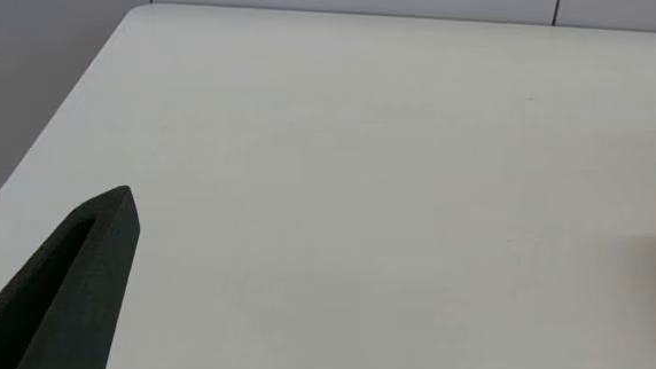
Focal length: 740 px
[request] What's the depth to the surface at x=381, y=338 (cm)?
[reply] roughly 39.1 cm
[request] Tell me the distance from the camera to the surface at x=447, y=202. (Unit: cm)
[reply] roughly 49.2 cm
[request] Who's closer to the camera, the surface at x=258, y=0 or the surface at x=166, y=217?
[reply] the surface at x=166, y=217
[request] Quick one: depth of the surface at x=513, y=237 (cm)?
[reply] roughly 46.4 cm
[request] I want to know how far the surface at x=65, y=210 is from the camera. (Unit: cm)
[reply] roughly 46.8 cm
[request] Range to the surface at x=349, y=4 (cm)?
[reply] roughly 74.8 cm
